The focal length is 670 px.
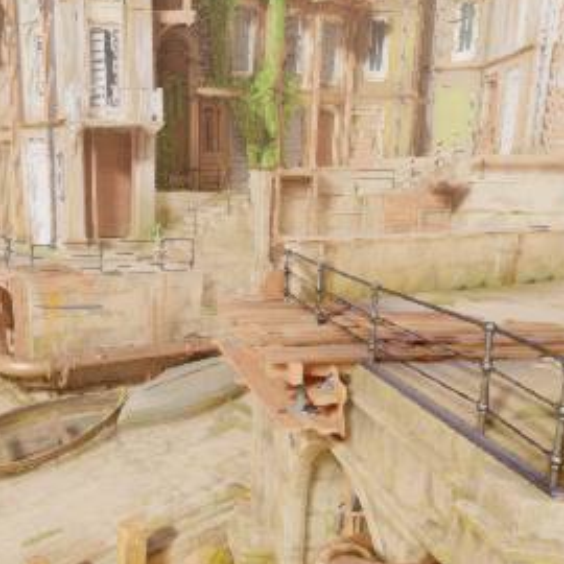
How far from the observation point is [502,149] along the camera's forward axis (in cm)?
3439

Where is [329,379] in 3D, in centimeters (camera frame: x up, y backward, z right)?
(-120, -814, 51)

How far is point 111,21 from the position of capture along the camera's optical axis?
23895mm

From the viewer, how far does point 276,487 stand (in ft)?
37.6

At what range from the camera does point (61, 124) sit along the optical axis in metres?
23.0

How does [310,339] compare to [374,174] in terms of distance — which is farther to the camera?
[374,174]

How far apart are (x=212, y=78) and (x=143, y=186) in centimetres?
666

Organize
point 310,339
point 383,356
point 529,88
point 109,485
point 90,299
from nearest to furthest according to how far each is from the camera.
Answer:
point 383,356, point 310,339, point 109,485, point 90,299, point 529,88

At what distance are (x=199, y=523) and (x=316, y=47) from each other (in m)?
25.3

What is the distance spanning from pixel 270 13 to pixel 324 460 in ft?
80.4

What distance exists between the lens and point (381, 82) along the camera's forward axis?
34.7 meters

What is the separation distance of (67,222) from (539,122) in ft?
67.9

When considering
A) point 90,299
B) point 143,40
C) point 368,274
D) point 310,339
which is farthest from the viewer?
point 143,40

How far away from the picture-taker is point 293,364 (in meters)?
7.92

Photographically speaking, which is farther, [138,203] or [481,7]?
[481,7]

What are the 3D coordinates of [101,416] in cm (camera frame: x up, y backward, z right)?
(-371, -1750, -500)

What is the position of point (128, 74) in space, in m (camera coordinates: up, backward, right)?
(7.43, -24.33, -5.71)

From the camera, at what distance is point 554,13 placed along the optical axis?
102 feet

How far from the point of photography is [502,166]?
3024cm

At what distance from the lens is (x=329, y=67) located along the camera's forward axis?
1339 inches

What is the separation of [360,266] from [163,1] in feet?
62.1

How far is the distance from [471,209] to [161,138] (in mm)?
13606

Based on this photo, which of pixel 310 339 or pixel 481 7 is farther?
pixel 481 7
